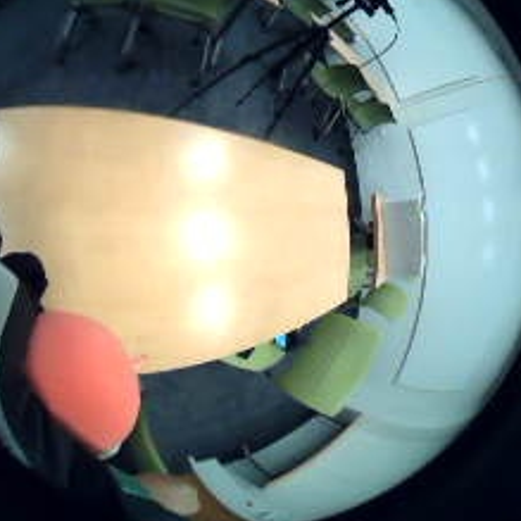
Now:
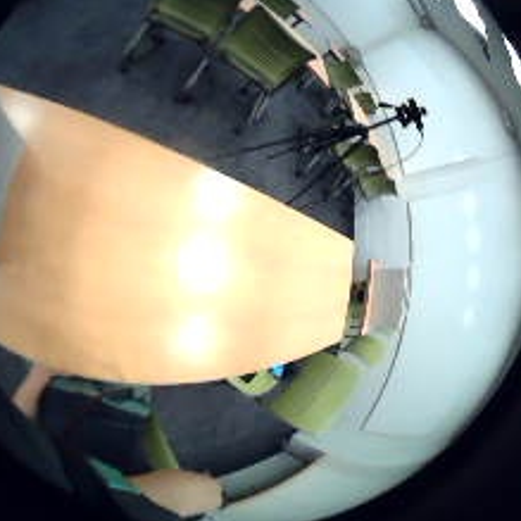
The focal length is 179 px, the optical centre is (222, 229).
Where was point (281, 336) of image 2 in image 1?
[245, 307]
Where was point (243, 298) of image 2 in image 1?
[150, 260]
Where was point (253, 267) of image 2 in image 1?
[158, 212]
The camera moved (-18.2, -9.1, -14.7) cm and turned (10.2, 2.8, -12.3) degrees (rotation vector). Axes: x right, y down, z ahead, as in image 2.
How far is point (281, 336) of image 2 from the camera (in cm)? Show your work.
In image 1: (245, 307)
Lens distortion: too large to triangulate
Depth ≈ 45.5 cm
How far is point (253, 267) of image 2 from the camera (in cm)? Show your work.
In image 1: (158, 212)
Lens distortion: small
Without the rotation = (158, 212) rotated by (-10.2, -2.8, 12.3) degrees = (150, 229)
Parallax in x = 150 − 253 = -103 px
Pixels from centre = 150 − 222 = -72 px
Depth = (focal length × move right − pixels from centre × move ahead) / parallax = (179 × (-18.2) − (-72) × (-14.7)) / (-103) = (-3257.8 − 1058.4) / (-103) = -4316.2 / (-103) = 41.9 cm
